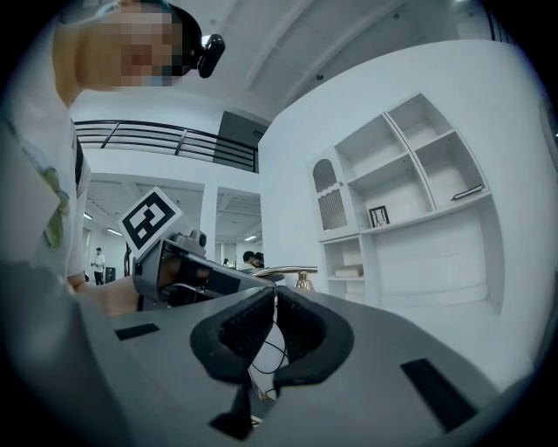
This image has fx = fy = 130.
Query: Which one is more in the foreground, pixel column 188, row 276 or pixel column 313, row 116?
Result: Pixel column 188, row 276.
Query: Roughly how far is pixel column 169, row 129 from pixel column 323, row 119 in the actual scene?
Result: 2.97 m.
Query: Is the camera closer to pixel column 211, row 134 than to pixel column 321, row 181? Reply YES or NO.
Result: NO.
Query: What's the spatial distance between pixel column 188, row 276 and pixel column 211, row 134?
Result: 3.40 m.
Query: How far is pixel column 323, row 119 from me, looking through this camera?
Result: 1.22 m.
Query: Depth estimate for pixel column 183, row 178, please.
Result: 1.70 m.
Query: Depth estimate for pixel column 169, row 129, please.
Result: 1.93 m.
